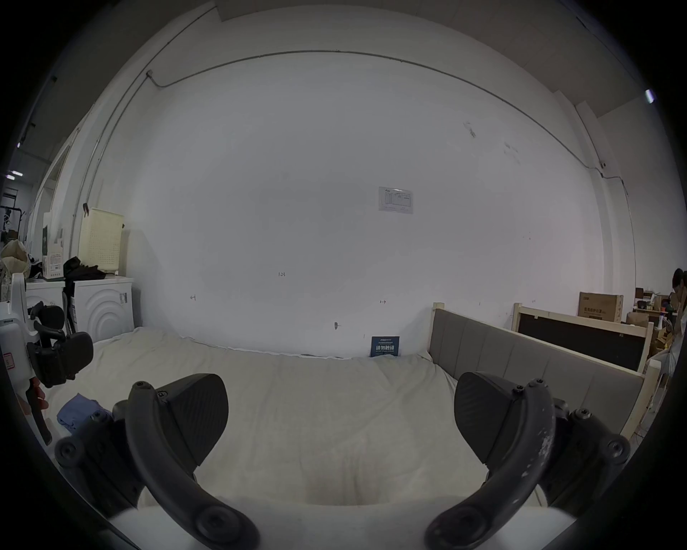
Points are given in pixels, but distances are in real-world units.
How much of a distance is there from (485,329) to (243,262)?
1306mm

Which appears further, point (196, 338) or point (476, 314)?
point (476, 314)

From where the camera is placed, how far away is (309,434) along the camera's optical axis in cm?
47.0

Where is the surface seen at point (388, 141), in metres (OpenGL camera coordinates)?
(0.309, 0.932, -1.198)

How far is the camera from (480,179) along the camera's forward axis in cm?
124.9

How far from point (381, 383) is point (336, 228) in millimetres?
869

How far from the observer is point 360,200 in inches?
46.94

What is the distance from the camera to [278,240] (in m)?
1.163

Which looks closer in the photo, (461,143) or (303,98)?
(303,98)

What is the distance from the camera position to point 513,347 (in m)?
0.485

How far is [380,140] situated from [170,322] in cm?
200.1

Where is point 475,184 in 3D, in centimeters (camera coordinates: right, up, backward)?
(101.2, 69.7, -124.5)

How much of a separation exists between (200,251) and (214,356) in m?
0.691

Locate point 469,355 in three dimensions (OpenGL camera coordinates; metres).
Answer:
(0.534, -0.340, -0.713)

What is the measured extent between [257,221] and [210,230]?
341mm

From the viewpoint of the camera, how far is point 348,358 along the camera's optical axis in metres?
1.128

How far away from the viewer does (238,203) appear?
1140 millimetres

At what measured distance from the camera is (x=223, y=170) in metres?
1.124

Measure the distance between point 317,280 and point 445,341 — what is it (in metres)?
0.788

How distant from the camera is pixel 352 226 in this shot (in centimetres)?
119.1
